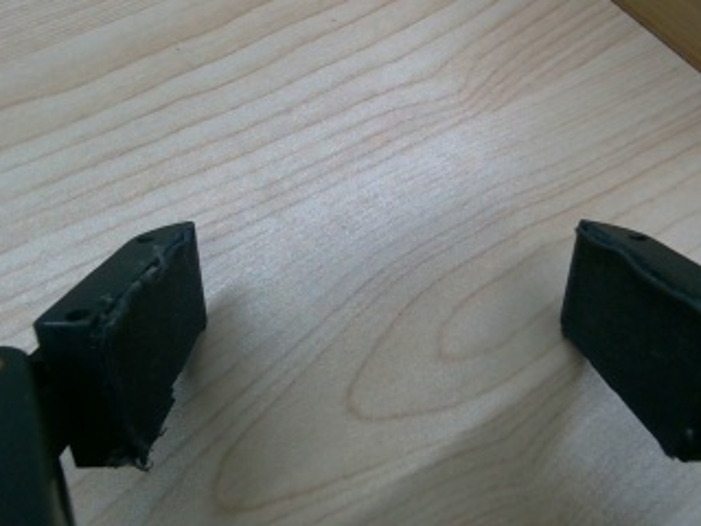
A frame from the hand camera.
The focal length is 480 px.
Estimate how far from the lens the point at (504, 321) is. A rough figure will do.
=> Roughly 10 cm from the viewpoint.
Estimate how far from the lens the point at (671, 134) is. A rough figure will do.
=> Roughly 12 cm from the viewpoint.
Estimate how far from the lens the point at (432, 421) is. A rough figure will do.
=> Roughly 9 cm from the viewpoint.
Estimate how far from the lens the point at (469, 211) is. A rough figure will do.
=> Roughly 11 cm from the viewpoint.
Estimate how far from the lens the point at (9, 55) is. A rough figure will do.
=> Roughly 13 cm from the viewpoint.
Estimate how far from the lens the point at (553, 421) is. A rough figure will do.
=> Roughly 9 cm from the viewpoint.
